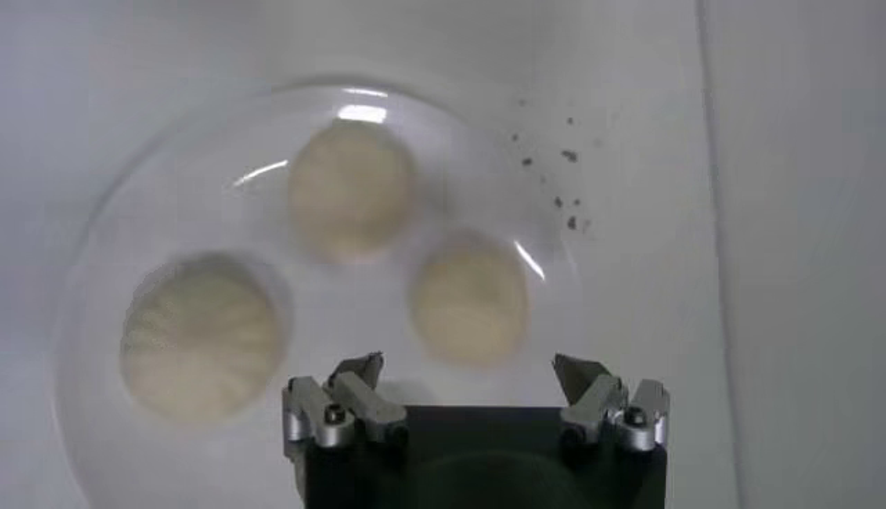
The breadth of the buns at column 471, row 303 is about 3.4 in.
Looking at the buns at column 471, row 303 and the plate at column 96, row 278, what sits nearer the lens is the plate.
